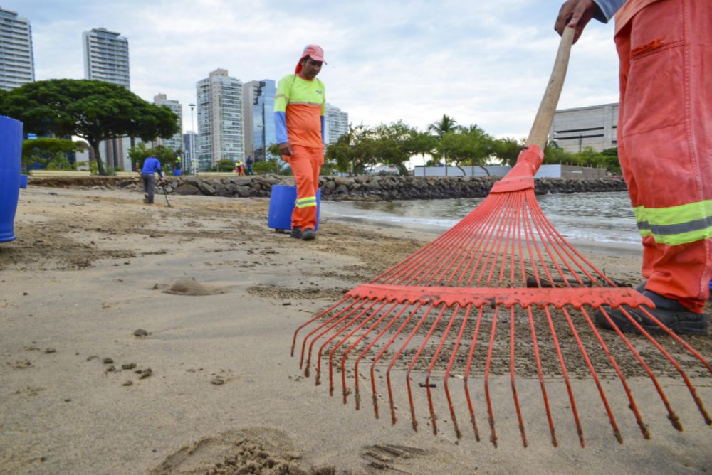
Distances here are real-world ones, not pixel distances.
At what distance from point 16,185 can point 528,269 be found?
10.9 ft

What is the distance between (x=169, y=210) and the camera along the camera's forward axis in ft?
24.3

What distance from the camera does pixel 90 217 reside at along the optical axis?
5094mm

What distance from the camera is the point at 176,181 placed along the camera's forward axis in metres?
16.6

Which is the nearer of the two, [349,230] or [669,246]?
[669,246]

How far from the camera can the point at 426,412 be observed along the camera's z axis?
1.16 meters

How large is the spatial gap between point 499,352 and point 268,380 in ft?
2.54

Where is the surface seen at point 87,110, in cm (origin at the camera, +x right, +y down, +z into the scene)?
(-1508, -713, 2608)

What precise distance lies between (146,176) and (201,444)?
9435mm

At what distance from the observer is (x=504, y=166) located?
171 ft

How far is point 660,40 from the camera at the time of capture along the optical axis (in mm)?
1672

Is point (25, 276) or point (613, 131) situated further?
point (613, 131)

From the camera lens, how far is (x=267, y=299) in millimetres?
2133

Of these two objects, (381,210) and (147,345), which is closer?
(147,345)

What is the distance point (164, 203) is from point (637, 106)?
10.1 meters

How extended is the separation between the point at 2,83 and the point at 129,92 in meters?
46.2

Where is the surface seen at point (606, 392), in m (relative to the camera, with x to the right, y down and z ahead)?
(0.70, 0.43, 1.30)

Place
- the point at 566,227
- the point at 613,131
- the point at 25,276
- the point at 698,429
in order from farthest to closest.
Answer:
the point at 613,131
the point at 566,227
the point at 25,276
the point at 698,429

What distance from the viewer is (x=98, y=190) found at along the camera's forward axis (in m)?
13.6

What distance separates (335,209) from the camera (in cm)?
1272

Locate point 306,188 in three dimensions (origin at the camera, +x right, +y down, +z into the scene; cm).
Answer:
(-48, -48, 453)

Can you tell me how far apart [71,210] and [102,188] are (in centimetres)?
1034

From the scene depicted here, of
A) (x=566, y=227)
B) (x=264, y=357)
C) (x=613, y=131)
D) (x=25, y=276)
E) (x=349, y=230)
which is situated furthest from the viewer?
(x=613, y=131)
